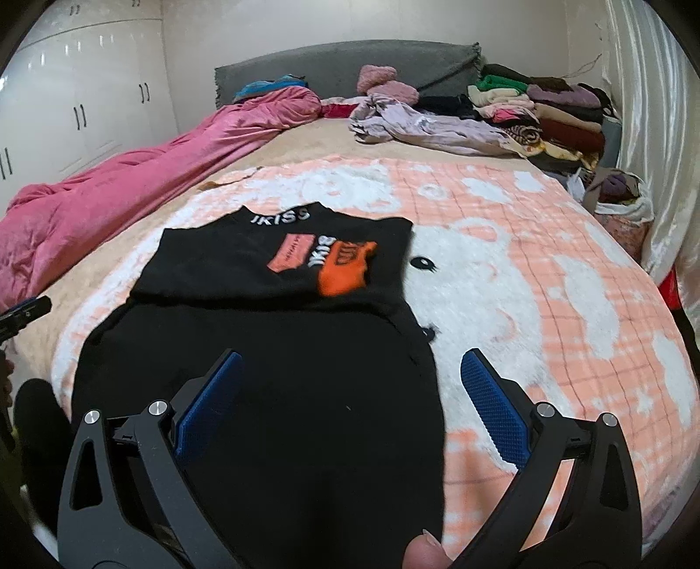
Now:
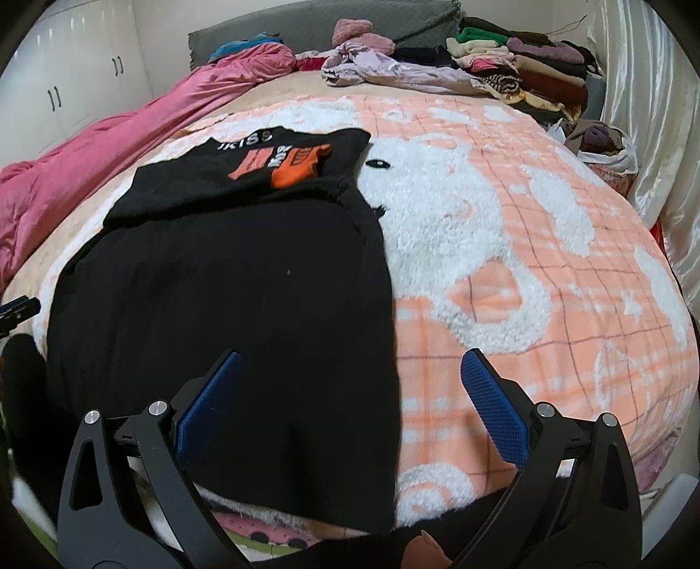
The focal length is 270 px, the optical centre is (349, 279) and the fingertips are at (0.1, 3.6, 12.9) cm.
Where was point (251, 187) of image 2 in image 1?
[297, 293]
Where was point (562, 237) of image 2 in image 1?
[591, 342]
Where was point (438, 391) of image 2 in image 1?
[474, 506]
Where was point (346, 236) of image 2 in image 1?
[402, 367]
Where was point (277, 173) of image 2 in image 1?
[323, 277]
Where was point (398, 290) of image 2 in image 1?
[449, 424]
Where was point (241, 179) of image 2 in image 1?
[284, 277]
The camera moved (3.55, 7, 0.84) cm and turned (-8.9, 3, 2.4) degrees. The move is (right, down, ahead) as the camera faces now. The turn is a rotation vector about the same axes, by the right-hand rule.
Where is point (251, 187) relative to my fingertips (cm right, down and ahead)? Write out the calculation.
Same point in image 1: (297, 293)
Lens distortion: too large to triangulate
Depth by eye ≈ 25.3 cm
Right of the camera ≈ -10.1 cm
Down from the camera ≈ -9.4 cm
Offset = (right, down, depth) − fingertips = (-10.1, -9.4, 25.3) − (0.1, 3.6, 12.9) = (-10.2, -13.0, 12.4) cm
Between the fingers? no
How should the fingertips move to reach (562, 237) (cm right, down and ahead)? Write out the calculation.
Same point in image 1: (591, 342)
Lens distortion: too large to triangulate
Depth by eye ≈ 21.1 cm
Right of the camera ≈ 21.9 cm
Down from the camera ≈ -4.3 cm
Offset = (right, down, depth) − fingertips = (21.9, -4.3, 21.1) − (0.1, 3.6, 12.9) = (21.8, -7.9, 8.2) cm
Between the fingers? no
